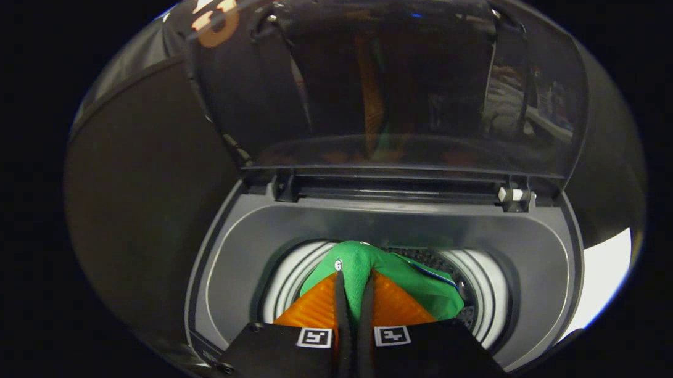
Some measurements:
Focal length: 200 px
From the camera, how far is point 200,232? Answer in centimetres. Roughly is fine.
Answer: 21
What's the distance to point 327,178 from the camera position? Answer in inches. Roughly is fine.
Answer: 8
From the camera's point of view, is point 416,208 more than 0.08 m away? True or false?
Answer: true
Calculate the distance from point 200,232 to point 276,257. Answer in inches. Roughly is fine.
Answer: 4
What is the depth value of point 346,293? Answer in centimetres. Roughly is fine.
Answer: 11
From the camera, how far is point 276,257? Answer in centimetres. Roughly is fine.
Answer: 23
